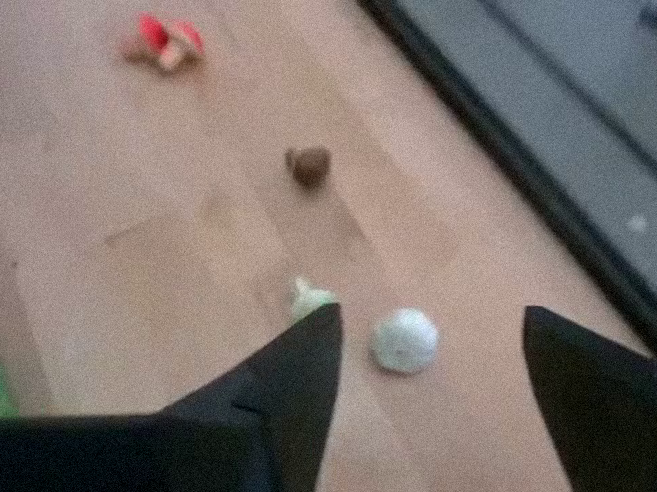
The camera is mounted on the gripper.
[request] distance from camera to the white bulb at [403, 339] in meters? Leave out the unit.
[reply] 0.228
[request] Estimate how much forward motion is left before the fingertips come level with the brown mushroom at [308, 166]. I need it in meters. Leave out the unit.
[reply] 0.183
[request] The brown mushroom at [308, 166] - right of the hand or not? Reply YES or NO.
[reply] NO
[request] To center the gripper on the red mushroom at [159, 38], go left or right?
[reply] left
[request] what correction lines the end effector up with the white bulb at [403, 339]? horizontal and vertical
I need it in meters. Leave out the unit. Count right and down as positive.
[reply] -0.007, +0.068
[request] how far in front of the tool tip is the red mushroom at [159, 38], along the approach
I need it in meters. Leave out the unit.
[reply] 0.256
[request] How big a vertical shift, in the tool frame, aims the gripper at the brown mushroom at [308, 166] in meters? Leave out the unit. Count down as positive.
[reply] -0.006
